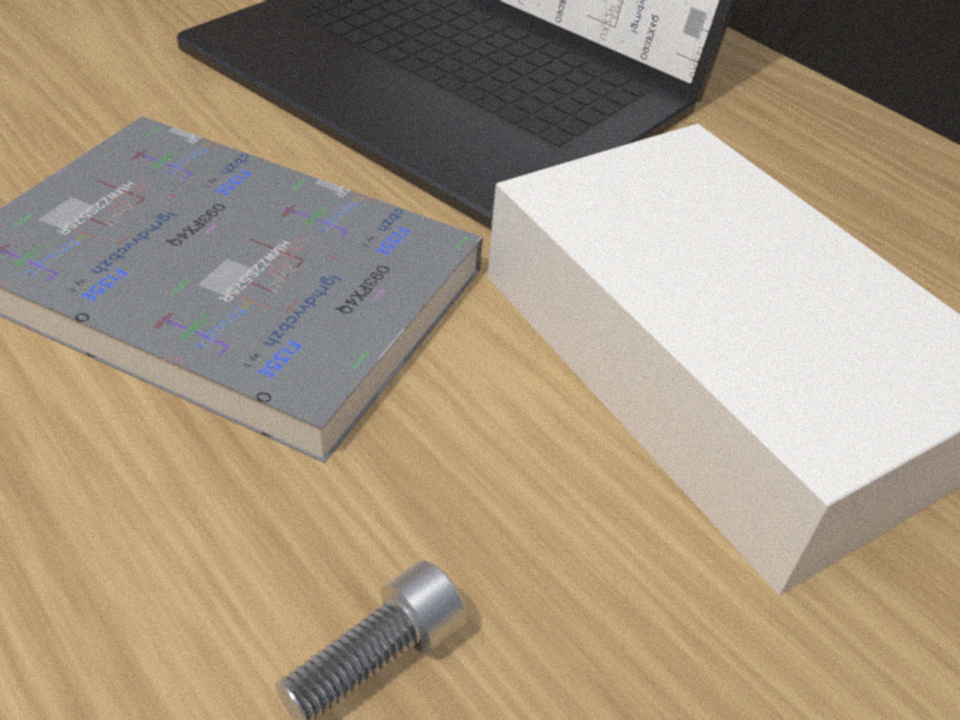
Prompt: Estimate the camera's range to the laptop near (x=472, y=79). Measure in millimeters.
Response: ~668 mm

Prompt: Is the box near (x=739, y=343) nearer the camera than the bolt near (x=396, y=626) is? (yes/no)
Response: No

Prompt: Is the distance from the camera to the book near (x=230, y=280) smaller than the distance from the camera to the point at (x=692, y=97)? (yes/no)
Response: Yes

